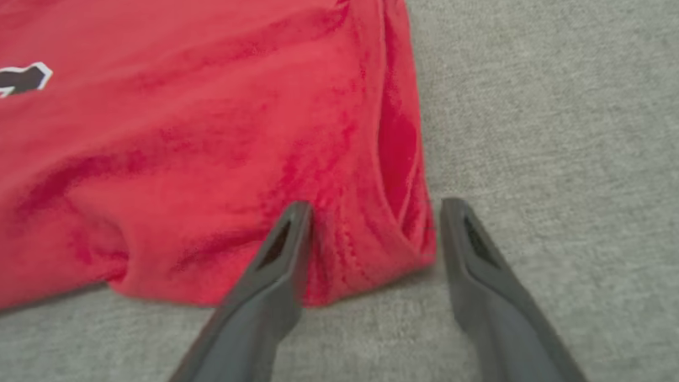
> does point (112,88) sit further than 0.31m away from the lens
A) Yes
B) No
B
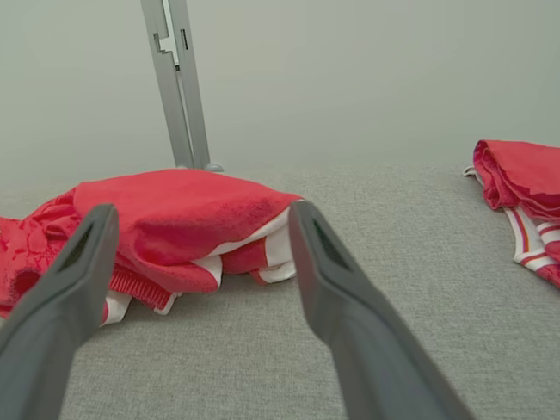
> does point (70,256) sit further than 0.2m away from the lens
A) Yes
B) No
B
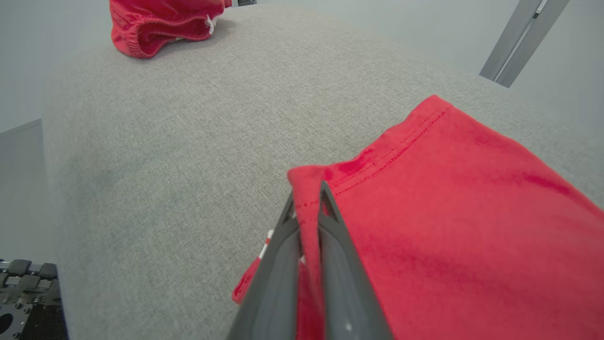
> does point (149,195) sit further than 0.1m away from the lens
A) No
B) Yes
B
